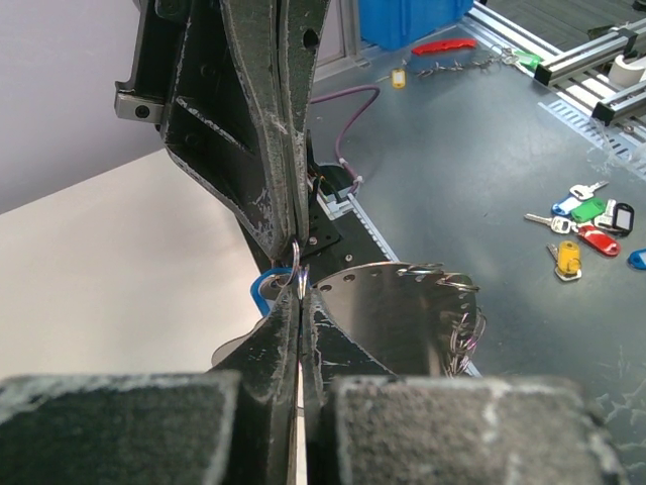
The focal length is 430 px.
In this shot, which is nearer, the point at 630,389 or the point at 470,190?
the point at 630,389

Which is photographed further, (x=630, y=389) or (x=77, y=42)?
(x=77, y=42)

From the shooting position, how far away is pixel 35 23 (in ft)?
1.979

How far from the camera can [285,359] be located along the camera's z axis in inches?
3.41

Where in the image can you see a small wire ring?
(296, 265)

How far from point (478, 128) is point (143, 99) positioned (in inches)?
23.30

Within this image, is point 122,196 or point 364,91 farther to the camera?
point 364,91

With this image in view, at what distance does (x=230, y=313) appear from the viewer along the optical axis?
1.774 ft

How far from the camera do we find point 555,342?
0.462m

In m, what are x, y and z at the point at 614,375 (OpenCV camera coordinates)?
(0.286, 0.131, 0.434)

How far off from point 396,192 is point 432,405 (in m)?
0.595

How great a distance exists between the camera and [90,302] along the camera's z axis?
57.7 centimetres

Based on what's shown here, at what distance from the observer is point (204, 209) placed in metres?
0.653

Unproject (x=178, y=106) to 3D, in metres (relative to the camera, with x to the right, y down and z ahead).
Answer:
(-0.060, -0.056, 0.175)

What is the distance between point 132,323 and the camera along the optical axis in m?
0.548

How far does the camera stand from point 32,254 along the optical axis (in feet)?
2.111

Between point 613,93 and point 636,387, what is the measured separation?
47.0 cm

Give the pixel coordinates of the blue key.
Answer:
(264, 289)

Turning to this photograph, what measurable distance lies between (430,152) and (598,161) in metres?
0.222
